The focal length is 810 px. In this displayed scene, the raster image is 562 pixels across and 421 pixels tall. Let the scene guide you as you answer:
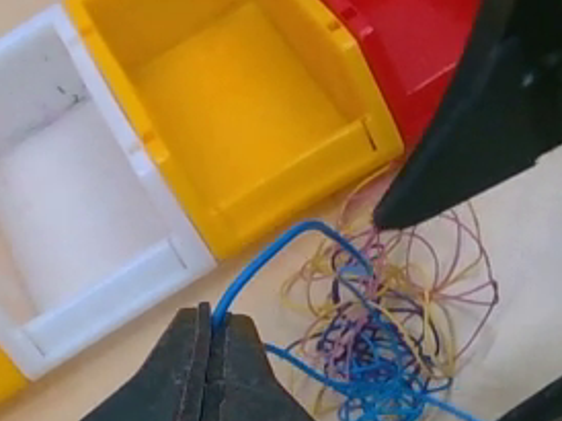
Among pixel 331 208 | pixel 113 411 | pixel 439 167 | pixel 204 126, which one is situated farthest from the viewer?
pixel 204 126

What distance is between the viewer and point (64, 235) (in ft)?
1.612

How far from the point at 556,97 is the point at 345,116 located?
23.1cm

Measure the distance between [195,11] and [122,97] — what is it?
115 millimetres

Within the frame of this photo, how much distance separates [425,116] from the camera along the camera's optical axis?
442mm

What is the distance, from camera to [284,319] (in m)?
0.443

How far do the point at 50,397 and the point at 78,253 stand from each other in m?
0.088

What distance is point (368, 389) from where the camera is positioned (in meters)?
0.414

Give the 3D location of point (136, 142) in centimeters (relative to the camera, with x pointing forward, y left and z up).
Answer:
(42.0, 7.6, 3.5)

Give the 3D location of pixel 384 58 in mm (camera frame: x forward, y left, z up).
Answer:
(426, -54, 79)

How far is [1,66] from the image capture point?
0.471 m

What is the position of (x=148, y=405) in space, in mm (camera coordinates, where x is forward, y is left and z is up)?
(96, 16, -24)

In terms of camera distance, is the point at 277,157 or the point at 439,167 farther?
the point at 277,157

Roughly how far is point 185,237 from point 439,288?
0.456ft

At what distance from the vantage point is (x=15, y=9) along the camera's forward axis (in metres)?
0.596

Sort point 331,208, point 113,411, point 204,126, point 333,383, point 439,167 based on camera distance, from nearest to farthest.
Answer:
point 113,411, point 439,167, point 333,383, point 331,208, point 204,126

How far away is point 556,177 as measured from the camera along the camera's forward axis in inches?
17.68

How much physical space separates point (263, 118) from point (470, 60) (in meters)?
0.264

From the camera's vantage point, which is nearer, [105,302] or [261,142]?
[105,302]

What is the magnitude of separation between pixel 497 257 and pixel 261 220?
12.8 centimetres

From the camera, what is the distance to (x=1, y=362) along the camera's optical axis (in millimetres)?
420

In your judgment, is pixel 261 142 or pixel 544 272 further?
pixel 261 142

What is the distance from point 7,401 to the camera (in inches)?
17.87
